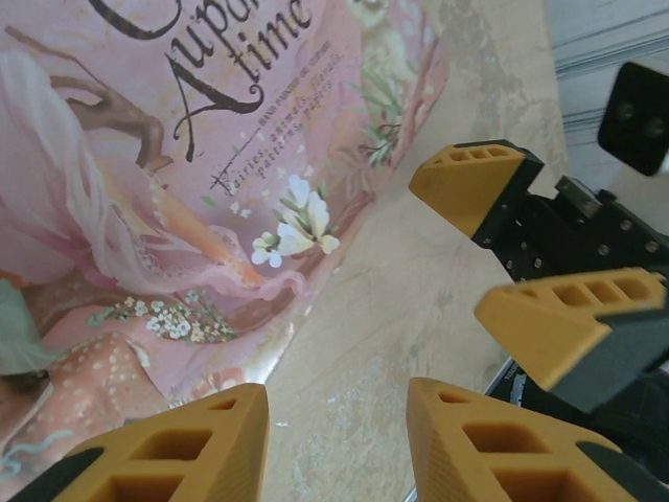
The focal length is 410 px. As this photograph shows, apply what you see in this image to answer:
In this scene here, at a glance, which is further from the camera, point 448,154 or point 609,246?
point 448,154

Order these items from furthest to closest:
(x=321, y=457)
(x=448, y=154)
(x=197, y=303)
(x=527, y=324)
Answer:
(x=321, y=457), (x=448, y=154), (x=527, y=324), (x=197, y=303)

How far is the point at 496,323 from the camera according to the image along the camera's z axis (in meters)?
0.151

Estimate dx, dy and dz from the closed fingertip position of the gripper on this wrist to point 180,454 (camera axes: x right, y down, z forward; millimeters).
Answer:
(-28, 3, -21)

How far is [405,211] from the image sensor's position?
1.046 ft

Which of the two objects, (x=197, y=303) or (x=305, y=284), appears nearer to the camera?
(x=197, y=303)

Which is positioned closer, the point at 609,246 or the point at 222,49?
the point at 222,49

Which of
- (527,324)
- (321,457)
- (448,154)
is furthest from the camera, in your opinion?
(321,457)

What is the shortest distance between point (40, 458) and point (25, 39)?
0.332 feet

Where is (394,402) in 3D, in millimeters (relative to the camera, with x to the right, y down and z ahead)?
(50, 120, 318)

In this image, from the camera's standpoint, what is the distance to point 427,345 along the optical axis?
0.343m

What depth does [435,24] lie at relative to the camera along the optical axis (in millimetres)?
336

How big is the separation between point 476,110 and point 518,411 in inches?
14.29

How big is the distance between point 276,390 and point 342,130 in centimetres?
16.2

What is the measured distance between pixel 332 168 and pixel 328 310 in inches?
5.27

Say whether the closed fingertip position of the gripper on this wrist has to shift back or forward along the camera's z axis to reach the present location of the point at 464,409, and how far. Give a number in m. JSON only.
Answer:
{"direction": "back", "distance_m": 0.020}

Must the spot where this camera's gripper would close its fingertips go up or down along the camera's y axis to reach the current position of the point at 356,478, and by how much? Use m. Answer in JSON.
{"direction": "down", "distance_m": 0.133}

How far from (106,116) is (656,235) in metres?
0.215

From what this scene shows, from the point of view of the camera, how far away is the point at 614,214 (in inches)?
7.51

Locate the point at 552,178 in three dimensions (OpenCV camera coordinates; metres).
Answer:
(0.276, -0.087, 0.503)

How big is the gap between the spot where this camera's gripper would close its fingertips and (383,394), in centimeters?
23.2

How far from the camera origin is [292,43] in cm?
14.3

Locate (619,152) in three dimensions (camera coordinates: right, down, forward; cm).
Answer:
(13.7, -4.6, 19.1)

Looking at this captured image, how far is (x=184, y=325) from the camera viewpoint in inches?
4.81

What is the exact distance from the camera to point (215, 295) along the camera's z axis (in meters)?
0.129

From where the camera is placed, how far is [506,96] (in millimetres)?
419
